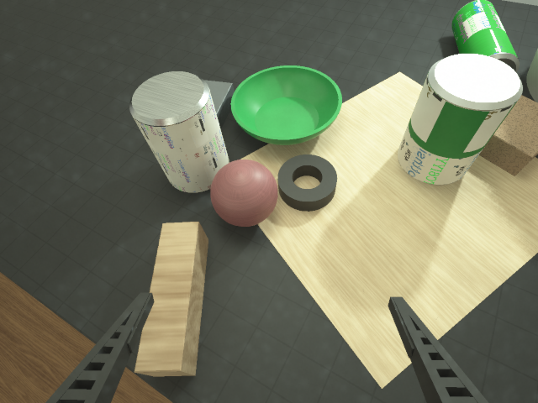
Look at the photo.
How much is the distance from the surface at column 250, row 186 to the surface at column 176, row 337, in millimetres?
roughly 134 mm

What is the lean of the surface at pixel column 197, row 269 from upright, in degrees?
roughly 1°

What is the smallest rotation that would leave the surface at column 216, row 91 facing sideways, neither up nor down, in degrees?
roughly 90°

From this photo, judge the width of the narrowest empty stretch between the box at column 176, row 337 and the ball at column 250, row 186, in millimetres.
roughly 19 mm

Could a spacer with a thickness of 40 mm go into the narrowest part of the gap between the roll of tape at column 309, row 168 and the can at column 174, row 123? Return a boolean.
true

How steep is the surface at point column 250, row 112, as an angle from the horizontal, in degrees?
roughly 43°

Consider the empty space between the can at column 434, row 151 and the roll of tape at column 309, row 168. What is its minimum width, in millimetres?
roughly 76 mm

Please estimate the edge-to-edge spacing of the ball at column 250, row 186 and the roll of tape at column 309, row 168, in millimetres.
roughly 8 mm

